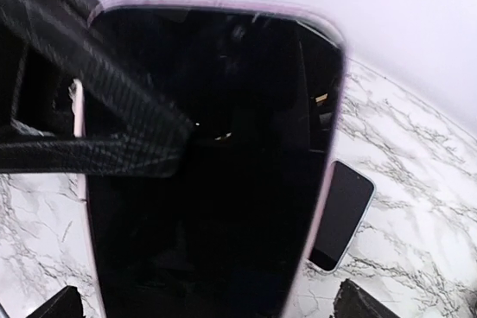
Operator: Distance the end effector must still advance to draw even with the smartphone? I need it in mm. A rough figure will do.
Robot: 201
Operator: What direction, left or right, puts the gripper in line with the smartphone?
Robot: right
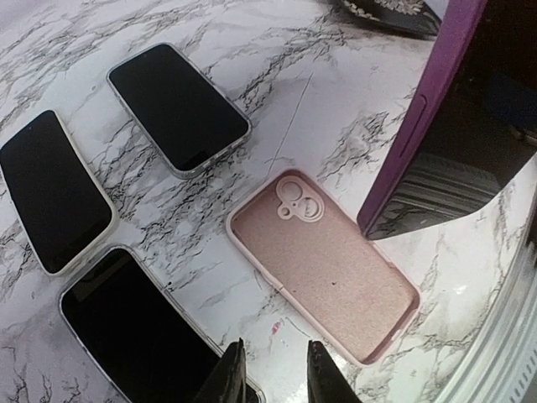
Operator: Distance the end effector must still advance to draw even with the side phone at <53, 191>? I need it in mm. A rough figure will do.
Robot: 103
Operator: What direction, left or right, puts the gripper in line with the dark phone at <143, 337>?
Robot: left
